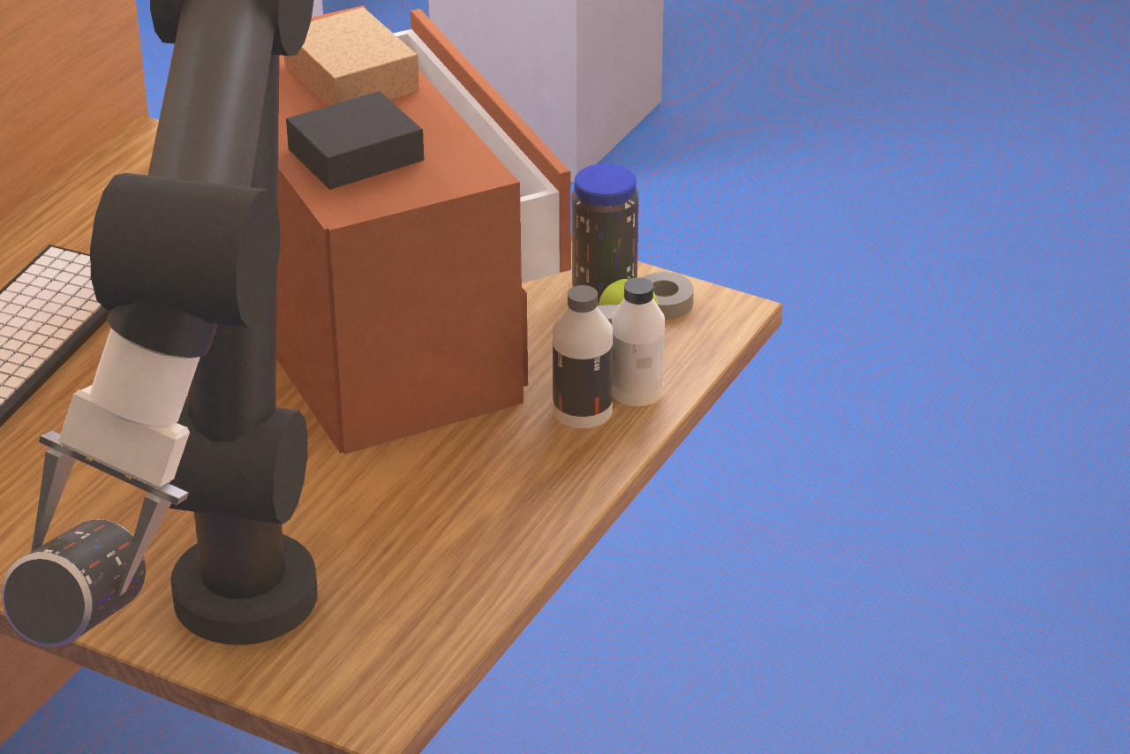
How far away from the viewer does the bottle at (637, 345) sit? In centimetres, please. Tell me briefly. 266 centimetres from the camera.
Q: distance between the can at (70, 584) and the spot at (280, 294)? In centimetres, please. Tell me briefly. Roughly 79 centimetres.
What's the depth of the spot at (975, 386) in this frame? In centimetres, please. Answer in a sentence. I'd estimate 393 centimetres.
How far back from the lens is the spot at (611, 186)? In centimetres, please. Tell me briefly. Roughly 279 centimetres.
